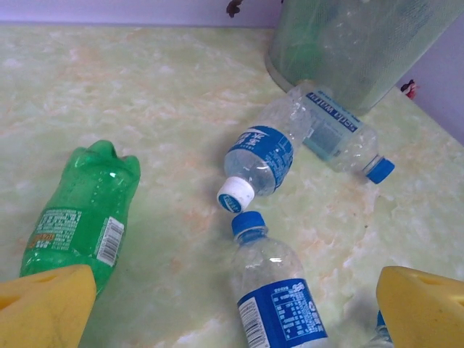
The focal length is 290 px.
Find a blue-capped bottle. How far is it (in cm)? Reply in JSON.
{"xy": [278, 311], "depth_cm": 19.2}
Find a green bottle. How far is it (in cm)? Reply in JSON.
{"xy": [81, 225], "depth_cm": 18.6}
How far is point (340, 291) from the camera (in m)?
0.273
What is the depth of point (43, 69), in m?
0.345
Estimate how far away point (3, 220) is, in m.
0.231
